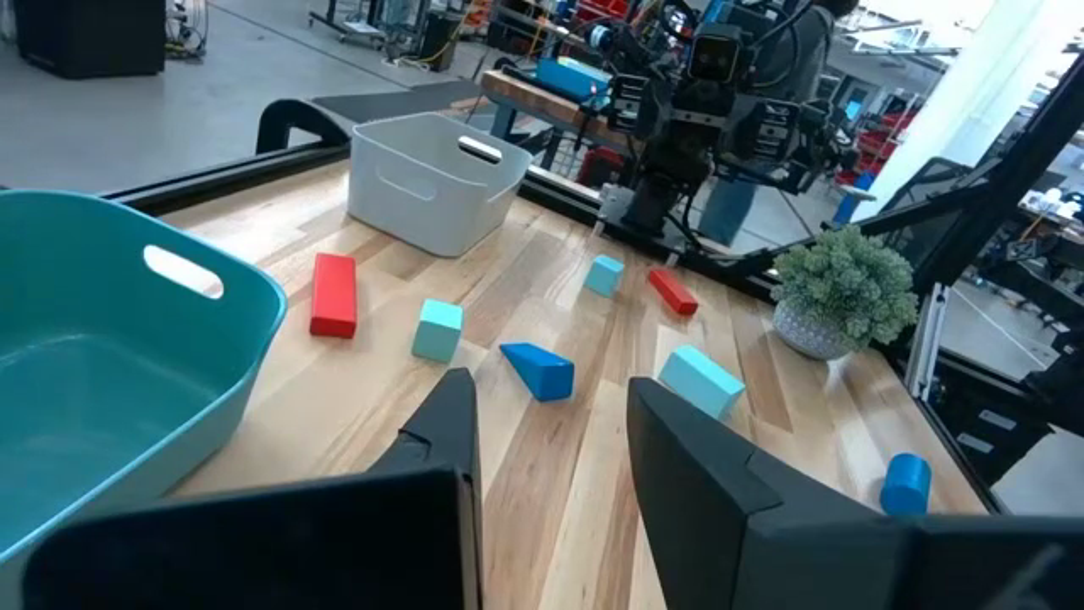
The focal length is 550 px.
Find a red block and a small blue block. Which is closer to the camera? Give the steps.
Red block: pixel (680, 299), depth ≈ 61.4 cm
Small blue block: pixel (547, 371), depth ≈ 39.2 cm
Comparison: 39.2 < 61.4
Closer to the camera: small blue block
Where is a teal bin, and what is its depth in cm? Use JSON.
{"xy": [132, 353], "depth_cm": 29.3}
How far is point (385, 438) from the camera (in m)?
0.32
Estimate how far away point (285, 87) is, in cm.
364.1
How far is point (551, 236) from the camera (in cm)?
67.9
